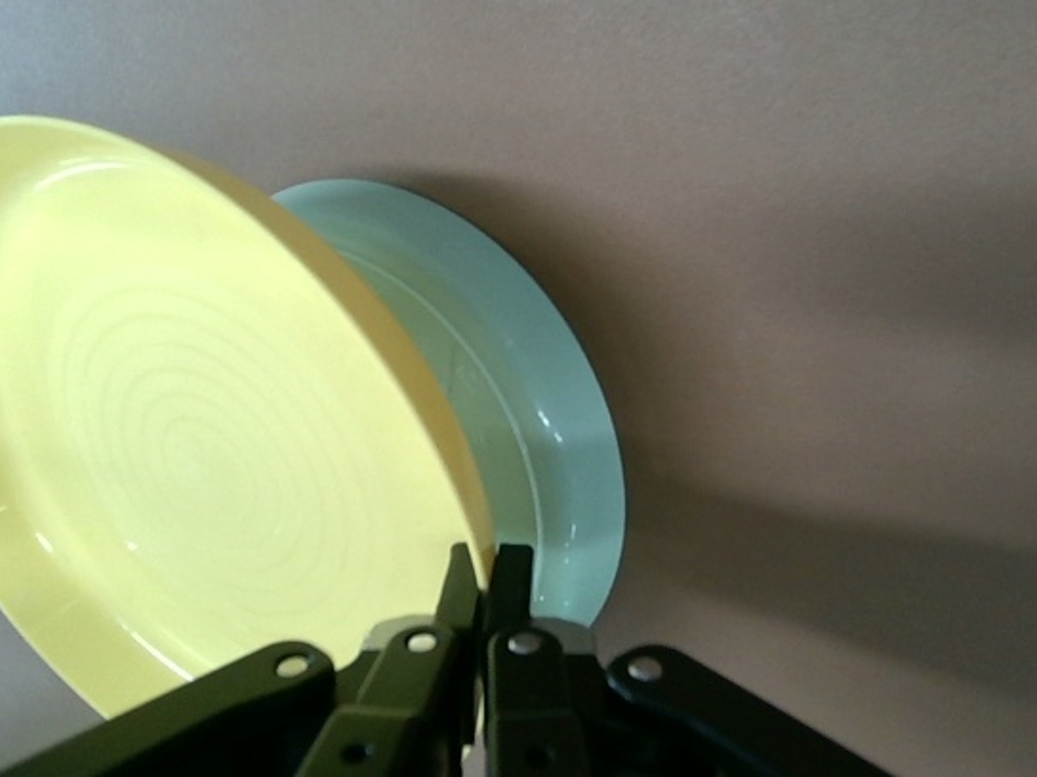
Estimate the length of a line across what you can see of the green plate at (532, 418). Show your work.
Physical size ≈ 13.2 cm
Opposite edges: (373, 182), (617, 575)
Size in pixels = √((617 - 373)² + (575 - 182)²) = 463 px
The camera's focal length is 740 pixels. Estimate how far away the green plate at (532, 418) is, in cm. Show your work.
Distance from the camera = focal length × physical size / size in pixels = 740 × 13.2 / 463 = 21.1 cm
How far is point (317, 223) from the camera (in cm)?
21.5
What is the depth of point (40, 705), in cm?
45.0
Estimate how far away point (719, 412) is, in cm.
19.0
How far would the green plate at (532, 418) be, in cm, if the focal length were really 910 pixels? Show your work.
Distance from the camera = focal length × physical size / size in pixels = 910 × 13.2 / 463 = 25.9 cm
